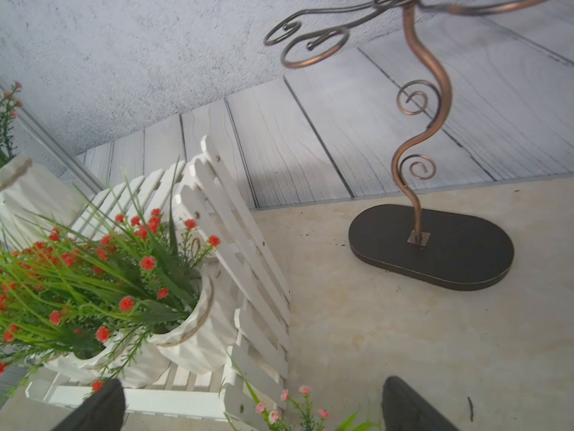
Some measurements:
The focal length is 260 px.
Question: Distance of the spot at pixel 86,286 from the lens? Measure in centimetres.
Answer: ~18.4cm.

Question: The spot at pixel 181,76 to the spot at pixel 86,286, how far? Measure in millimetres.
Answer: ~431mm.

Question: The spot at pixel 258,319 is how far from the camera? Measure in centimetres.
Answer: ~34.8cm.

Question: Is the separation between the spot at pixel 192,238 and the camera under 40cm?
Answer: Yes.

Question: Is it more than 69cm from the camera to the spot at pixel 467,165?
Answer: No.

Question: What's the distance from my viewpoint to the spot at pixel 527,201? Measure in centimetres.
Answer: ~42.5cm.

